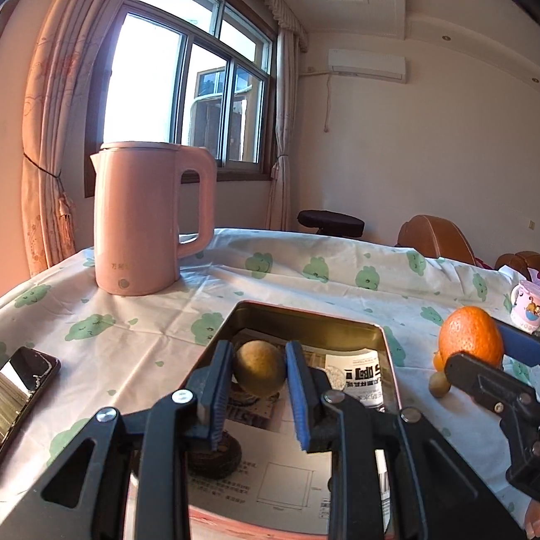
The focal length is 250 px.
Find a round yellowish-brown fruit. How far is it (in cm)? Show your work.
Position in the image: (260, 368)
Edge pixels: (247, 392), (271, 344)
Size in the image = √((271 - 247)² + (392 - 344)²) = 54 px
Actual size ≈ 2.5 cm
Depth = focal length · actual size / size in the image = 250 · 2.5 / 54 = 11.6 cm
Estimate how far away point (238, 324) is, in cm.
26.2
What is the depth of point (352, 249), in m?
0.437
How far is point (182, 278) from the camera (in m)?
0.398
